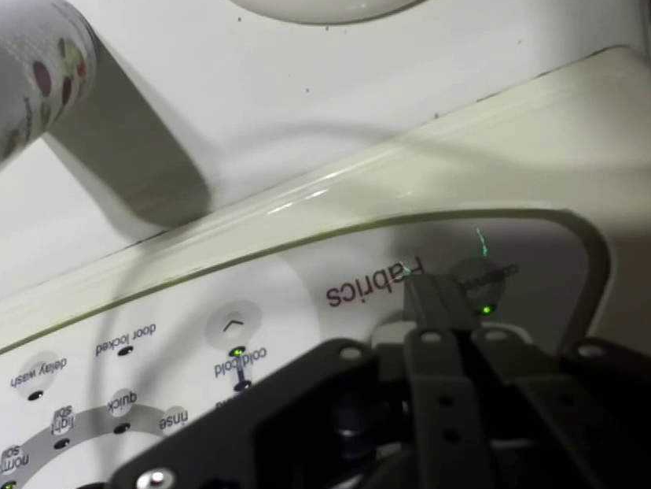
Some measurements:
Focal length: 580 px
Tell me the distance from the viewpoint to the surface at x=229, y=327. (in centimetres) 19.5
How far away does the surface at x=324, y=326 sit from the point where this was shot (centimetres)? 18.4
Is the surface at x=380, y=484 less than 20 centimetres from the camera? yes
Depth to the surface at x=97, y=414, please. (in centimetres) 19.3
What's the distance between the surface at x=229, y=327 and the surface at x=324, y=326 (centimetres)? 3.4
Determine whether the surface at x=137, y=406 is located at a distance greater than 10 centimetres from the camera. yes
